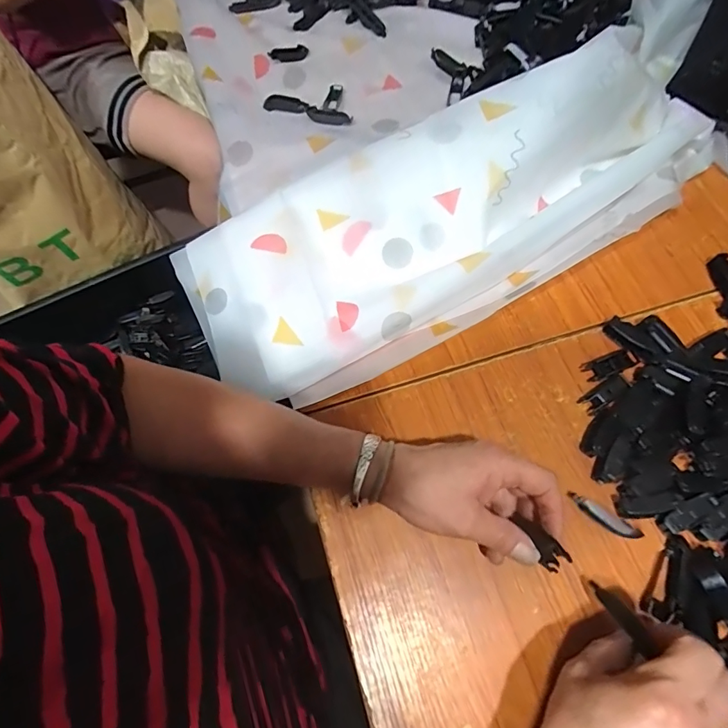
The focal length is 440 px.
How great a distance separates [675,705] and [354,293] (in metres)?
0.364

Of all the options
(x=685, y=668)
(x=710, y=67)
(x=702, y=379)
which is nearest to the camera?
(x=685, y=668)

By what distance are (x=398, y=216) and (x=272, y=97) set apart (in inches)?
10.22

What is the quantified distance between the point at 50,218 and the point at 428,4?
2.097 ft

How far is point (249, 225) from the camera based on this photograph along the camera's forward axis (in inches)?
17.86

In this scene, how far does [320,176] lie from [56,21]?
0.569 m

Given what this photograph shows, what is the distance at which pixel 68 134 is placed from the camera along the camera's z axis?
26.94 inches

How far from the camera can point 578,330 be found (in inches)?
16.83

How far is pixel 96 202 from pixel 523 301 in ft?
2.320

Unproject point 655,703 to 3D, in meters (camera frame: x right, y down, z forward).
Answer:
(0.158, 0.183, 0.236)

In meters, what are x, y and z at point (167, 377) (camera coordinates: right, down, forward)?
(-0.146, 0.010, 0.326)

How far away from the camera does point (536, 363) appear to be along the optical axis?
41.7 cm

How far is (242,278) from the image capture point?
442mm

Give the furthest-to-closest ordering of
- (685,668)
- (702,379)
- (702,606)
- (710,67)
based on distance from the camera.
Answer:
(710,67), (702,379), (702,606), (685,668)

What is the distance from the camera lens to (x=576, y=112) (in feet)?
1.397

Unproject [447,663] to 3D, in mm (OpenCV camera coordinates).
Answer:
(63, 225, 329)

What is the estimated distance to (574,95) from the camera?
0.414 meters

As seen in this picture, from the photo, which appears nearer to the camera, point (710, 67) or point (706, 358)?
point (706, 358)

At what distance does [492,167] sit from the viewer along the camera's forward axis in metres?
0.421

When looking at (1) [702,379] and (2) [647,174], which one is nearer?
(1) [702,379]

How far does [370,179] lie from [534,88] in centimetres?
17.3

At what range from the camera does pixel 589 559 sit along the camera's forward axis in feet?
1.159
